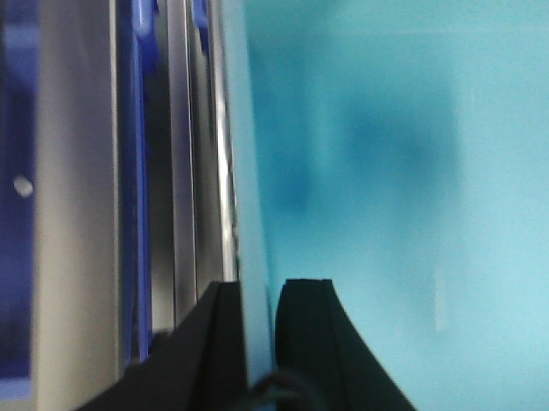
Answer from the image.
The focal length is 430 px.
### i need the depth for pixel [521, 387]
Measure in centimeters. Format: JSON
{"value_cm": 19.4}

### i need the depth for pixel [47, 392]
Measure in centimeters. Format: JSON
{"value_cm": 17.7}

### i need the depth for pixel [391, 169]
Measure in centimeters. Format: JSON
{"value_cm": 19.7}

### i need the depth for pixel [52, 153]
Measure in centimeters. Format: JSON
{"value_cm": 19.2}

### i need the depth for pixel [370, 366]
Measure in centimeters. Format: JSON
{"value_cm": 7.8}

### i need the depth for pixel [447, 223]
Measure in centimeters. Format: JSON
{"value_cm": 19.5}

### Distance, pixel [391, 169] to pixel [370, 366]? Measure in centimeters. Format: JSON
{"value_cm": 13.2}

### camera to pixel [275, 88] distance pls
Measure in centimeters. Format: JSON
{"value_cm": 20.9}

